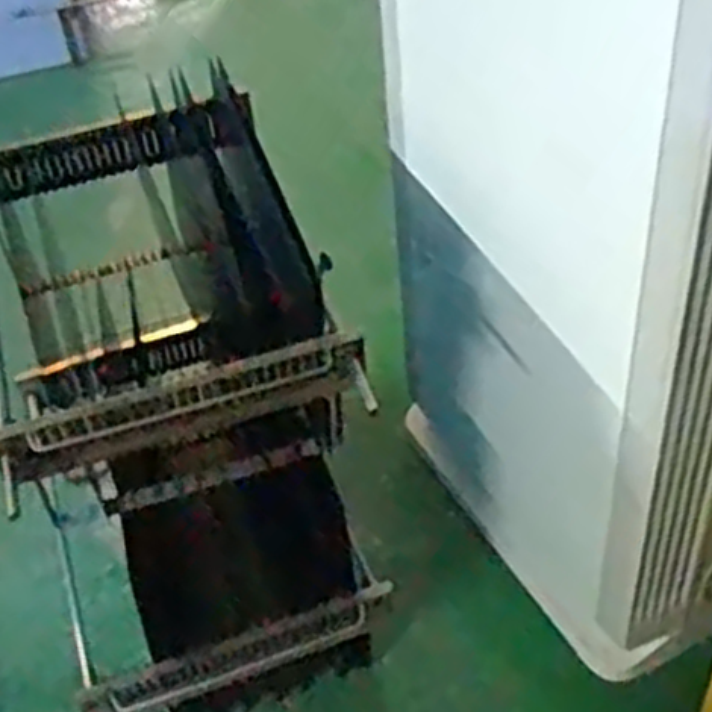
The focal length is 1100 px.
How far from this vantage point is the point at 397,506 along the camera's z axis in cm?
194.2

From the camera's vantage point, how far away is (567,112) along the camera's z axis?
1442mm

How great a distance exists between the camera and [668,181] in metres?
1.01

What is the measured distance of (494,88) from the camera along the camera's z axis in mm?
1442

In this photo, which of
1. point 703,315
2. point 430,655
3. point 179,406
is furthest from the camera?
point 430,655

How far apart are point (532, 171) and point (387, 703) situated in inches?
31.95

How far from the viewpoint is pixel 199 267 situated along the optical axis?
69.65 inches

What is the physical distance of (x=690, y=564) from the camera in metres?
1.46

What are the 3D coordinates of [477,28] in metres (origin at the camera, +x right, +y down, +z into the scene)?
(0.157, -0.421, 1.393)

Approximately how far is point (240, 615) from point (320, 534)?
160mm

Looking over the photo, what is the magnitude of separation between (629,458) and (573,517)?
0.35 meters

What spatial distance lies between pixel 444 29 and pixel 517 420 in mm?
597

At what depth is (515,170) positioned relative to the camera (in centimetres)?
150.1

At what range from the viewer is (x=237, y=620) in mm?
1517

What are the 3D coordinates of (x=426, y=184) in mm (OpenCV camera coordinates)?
(99, -242, 1537)

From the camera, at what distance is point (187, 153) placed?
5.491 feet

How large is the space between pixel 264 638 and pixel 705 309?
30.07 inches

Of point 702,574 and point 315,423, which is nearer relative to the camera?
point 315,423

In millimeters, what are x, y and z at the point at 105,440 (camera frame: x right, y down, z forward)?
(-275, 92, 1206)

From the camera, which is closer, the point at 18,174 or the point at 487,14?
the point at 487,14

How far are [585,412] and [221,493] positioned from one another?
52.0 centimetres

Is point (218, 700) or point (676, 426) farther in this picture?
point (218, 700)

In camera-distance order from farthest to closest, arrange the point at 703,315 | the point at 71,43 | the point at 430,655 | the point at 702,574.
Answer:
the point at 71,43 → the point at 430,655 → the point at 702,574 → the point at 703,315
